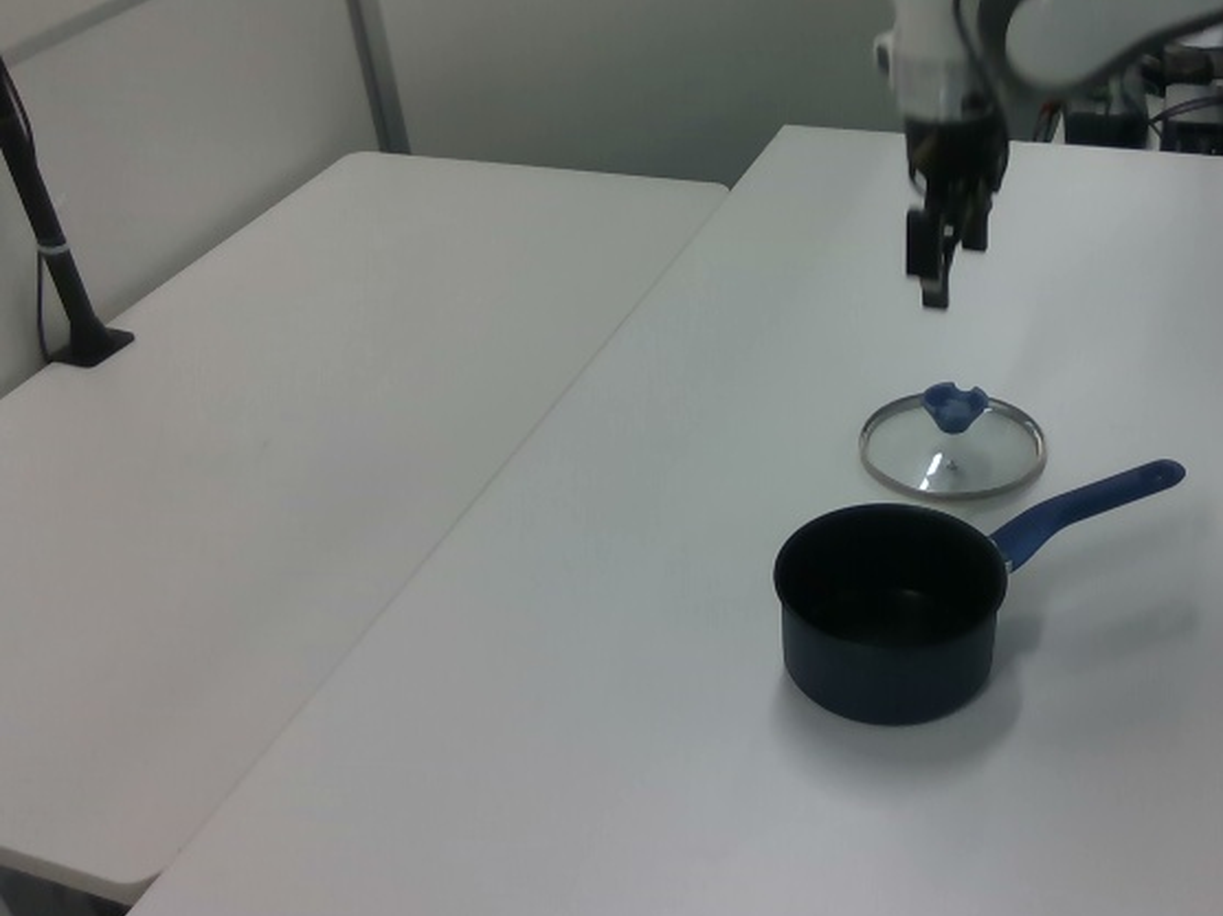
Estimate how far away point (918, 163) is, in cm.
104.8
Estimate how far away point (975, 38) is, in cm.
96.1
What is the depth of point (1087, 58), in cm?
85.3
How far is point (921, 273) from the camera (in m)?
1.068
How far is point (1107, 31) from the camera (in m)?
0.841
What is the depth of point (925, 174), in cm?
104.9
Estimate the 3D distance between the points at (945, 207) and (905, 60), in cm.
12.3
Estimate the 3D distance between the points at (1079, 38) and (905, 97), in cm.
18.7
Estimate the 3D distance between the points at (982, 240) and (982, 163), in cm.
13.2
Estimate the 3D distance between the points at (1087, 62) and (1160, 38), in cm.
4.6
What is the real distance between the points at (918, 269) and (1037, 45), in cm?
24.5
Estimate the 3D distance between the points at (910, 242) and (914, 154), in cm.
6.8
